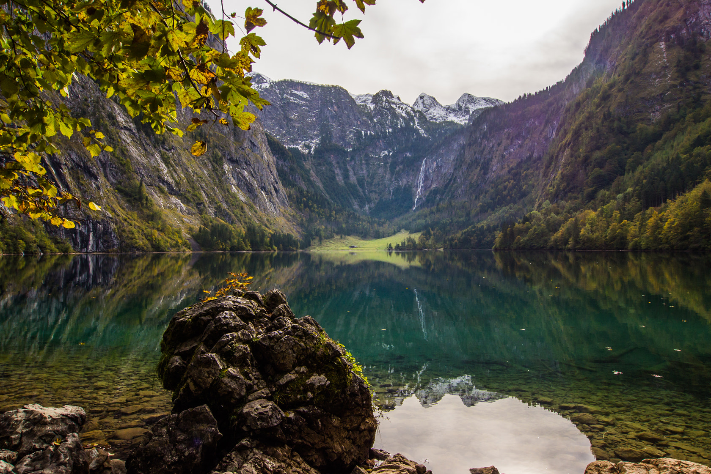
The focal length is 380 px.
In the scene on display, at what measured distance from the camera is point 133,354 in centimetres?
1729

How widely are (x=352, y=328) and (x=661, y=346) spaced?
16.9 meters

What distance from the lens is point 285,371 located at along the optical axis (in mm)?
8486

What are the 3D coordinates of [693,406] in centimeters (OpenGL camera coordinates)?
(1051, -528, -1145)

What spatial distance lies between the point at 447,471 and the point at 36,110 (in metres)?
9.75

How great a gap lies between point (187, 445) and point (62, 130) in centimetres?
540

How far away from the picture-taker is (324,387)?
27.3 feet

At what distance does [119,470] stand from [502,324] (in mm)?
23580

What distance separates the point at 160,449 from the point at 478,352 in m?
16.3

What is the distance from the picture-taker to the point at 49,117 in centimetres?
469

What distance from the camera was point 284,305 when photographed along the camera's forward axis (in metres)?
10.8

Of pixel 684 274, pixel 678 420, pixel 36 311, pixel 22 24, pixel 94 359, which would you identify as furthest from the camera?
pixel 684 274

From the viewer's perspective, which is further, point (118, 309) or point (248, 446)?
point (118, 309)

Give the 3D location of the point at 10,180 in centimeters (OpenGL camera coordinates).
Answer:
(-557, 91, -626)

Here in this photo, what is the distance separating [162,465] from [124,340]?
52.4 feet

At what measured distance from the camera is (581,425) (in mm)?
10533

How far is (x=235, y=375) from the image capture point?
7776mm

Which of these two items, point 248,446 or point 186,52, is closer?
point 186,52

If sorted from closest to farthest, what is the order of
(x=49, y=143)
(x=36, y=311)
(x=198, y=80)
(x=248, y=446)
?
(x=198, y=80) → (x=49, y=143) → (x=248, y=446) → (x=36, y=311)

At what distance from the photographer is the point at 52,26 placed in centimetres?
401

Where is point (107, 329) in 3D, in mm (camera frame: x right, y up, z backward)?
(-14335, -5384, -22265)

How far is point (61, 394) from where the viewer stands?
12091 mm

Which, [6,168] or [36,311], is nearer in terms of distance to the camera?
[6,168]
